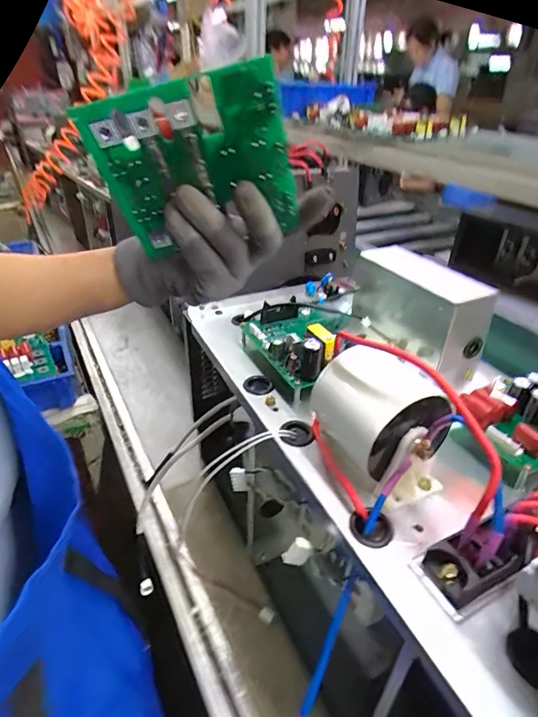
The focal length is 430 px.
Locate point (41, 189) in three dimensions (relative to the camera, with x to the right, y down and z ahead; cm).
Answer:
(-72.9, -54.1, 137.7)

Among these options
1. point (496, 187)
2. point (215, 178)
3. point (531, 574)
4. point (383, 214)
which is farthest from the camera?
point (383, 214)

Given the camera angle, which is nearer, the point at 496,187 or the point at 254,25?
the point at 496,187

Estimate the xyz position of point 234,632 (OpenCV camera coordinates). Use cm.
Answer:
(-3.7, 29.9, 46.9)

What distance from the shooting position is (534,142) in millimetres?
955

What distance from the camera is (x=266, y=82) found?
0.823ft

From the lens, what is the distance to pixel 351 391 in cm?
30.3

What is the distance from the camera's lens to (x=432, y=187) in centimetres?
204.3

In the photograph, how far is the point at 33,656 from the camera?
29.8 cm

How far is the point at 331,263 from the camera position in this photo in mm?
710

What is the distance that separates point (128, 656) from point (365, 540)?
272 mm

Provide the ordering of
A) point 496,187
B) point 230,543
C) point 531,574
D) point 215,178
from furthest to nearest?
1. point 496,187
2. point 230,543
3. point 215,178
4. point 531,574

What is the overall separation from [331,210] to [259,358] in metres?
0.34

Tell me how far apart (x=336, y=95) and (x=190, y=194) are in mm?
1137

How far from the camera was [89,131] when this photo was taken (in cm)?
25.7

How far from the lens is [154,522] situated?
590mm

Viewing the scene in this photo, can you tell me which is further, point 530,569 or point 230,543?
point 230,543

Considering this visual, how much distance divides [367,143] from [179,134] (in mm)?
886

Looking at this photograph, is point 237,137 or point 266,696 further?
point 266,696

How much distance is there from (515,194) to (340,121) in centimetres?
51.0

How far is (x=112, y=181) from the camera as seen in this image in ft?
0.93

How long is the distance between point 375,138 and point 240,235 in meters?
0.84

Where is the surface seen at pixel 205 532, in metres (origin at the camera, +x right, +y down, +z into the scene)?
(-0.086, 0.235, 0.582)
